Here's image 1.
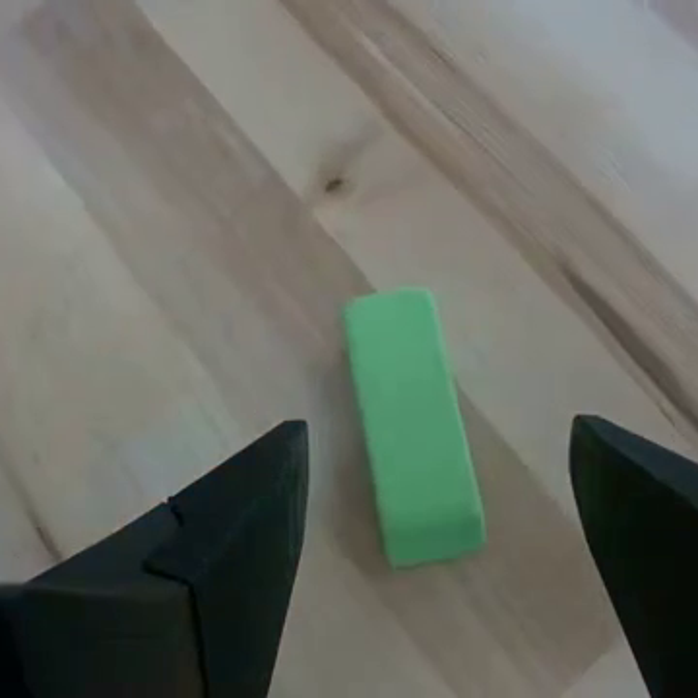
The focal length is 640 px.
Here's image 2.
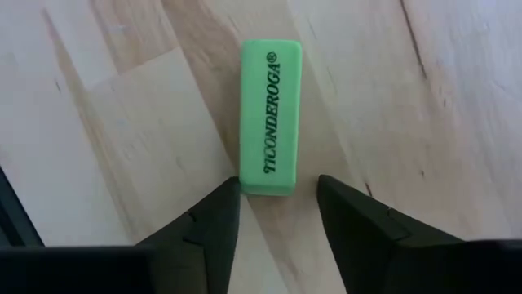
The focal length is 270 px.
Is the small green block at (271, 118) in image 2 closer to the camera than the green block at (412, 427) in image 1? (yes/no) Yes.
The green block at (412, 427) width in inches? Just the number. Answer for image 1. 0.9
